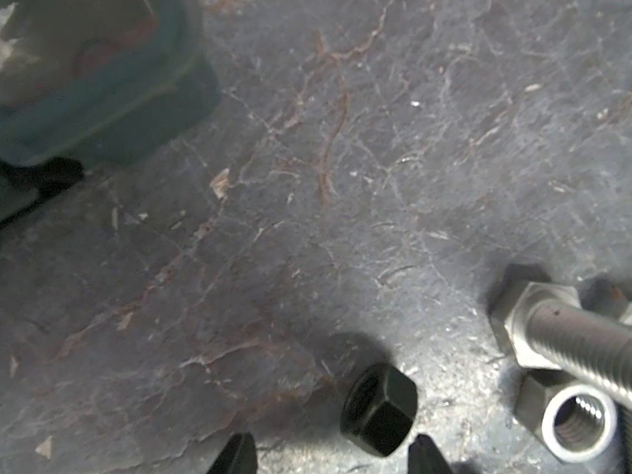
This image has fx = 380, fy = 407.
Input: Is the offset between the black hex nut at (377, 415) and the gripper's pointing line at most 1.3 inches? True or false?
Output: True.
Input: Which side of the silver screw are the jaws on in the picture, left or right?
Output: Left.
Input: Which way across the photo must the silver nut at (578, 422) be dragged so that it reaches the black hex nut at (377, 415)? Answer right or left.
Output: Left.
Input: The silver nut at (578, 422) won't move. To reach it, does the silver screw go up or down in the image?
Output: Down.
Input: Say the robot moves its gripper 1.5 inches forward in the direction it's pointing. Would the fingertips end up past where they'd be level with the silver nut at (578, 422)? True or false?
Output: True.
